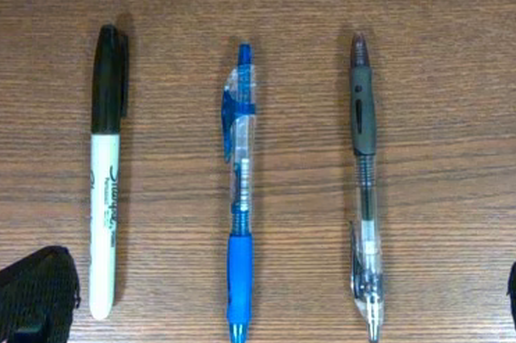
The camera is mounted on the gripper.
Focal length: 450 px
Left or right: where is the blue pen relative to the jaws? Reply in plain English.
The blue pen lies to the gripper's left.

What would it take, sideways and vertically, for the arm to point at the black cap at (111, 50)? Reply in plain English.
Aligning the claw with the black cap at (111, 50) in the tool frame takes 3.4 in to the left and 0.2 in up.

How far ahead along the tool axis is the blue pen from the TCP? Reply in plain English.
The along-axis distance from the fingertips to the blue pen works out to 4.7 in.

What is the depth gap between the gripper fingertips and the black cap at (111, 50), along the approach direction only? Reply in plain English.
Measured along the approach axis, the fingertips are short of the black cap at (111, 50) by 5.0 in.

